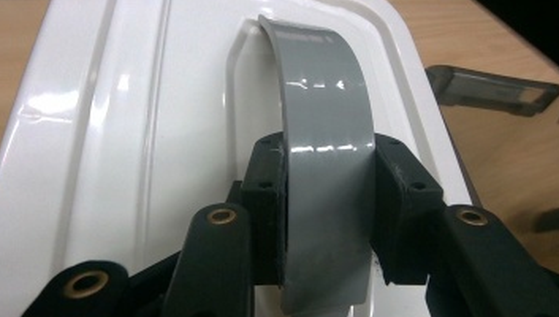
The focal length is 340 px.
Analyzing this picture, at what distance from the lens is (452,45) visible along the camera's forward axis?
509 millimetres

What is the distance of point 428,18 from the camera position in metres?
0.547

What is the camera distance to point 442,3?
589 millimetres

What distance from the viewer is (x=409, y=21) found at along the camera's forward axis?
0.528 meters

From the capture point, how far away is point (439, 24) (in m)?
0.541

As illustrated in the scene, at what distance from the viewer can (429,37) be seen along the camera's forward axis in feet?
1.673

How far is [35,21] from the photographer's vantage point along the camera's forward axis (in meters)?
0.380

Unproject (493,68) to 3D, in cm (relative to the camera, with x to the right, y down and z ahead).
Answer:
(31.6, -13.2, 48.8)

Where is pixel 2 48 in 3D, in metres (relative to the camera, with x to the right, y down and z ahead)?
(-0.273, -0.109, 0.347)

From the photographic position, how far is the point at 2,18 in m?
0.373

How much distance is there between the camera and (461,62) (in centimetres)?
48.3
